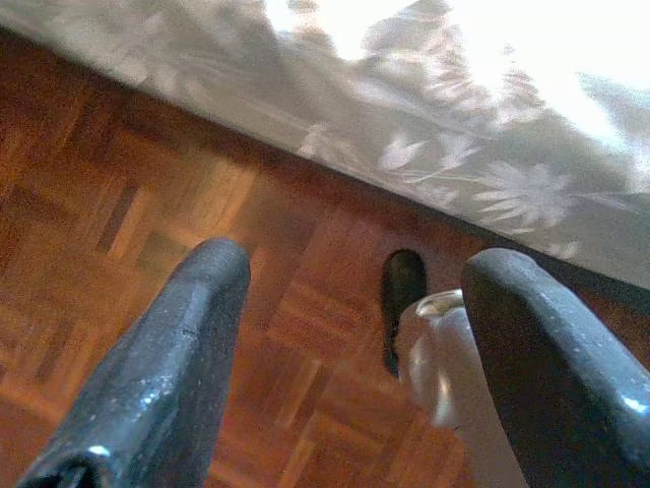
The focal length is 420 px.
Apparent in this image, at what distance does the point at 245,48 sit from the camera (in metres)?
0.308

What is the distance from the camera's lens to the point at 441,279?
0.648m

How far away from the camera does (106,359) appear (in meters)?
0.061

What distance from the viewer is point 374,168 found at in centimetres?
39.9

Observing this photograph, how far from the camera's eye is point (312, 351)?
0.678m

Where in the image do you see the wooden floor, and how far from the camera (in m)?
(123, 203), 0.703 m

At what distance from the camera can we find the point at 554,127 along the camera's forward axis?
0.265 meters

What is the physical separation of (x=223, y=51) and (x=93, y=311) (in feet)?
1.852

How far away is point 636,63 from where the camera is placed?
0.233 meters

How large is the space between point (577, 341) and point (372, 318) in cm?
61.0

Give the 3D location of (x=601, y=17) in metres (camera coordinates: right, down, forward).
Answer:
(0.162, -0.132, 0.232)

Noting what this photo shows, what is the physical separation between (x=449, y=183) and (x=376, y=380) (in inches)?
15.84

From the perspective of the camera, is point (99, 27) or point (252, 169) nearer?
point (99, 27)

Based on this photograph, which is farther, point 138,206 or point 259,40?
point 138,206

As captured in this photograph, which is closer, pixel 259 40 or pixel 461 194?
pixel 259 40

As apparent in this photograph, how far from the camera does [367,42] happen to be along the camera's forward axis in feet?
0.875

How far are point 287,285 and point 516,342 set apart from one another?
613 millimetres

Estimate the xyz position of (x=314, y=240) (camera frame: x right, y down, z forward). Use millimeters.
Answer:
(-15, -8, 672)
